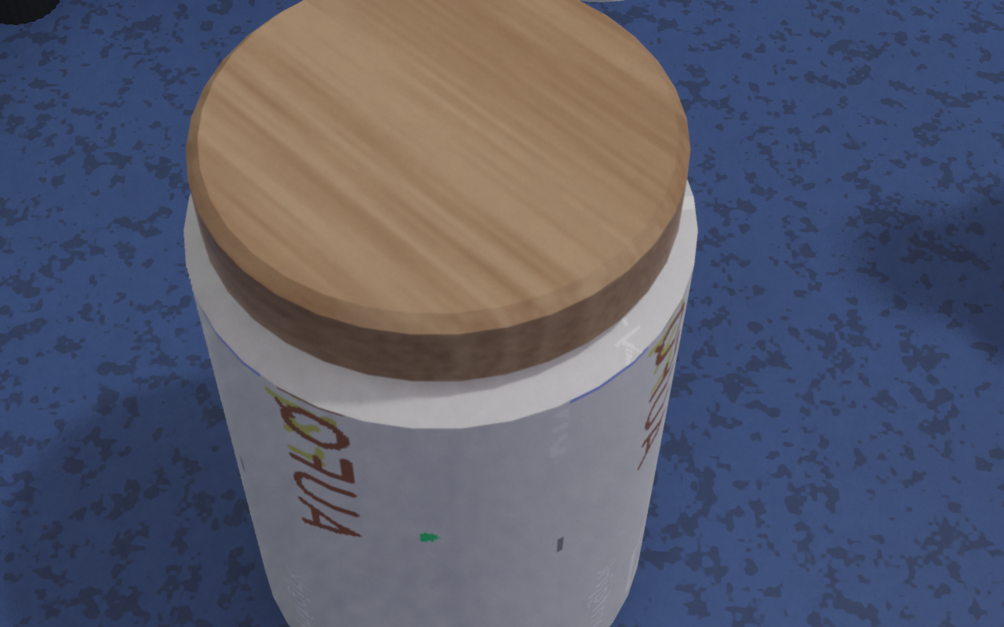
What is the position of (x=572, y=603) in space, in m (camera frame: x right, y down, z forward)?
(0.013, 0.053, 0.262)

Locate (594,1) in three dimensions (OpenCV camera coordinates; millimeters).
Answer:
(27, -91, 418)

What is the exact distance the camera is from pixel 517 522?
0.227m

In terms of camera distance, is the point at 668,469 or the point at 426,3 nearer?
the point at 426,3

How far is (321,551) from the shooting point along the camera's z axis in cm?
24.2

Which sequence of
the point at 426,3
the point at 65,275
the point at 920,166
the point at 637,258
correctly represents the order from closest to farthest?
the point at 637,258 → the point at 426,3 → the point at 65,275 → the point at 920,166

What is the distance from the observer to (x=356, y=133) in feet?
0.685

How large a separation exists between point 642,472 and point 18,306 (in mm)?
176

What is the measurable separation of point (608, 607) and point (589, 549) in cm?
3.7

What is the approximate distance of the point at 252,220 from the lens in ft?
0.650

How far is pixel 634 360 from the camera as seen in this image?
20.9cm

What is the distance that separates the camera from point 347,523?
9.02 inches

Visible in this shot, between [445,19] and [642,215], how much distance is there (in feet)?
0.162

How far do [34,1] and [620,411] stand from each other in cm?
26.2

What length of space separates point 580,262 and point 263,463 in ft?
0.228

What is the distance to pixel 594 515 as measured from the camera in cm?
24.0

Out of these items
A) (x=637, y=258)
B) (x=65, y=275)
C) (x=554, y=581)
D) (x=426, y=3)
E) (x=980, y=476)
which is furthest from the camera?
(x=65, y=275)

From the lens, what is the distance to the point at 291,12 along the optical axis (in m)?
0.225

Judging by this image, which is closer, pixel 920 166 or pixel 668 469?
pixel 668 469

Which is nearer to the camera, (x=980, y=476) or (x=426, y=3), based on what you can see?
(x=426, y=3)

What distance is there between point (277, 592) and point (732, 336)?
12.7 cm

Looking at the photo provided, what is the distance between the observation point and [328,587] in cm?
25.3

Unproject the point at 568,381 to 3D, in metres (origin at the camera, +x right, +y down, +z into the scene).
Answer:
(0.009, 0.010, 0.204)
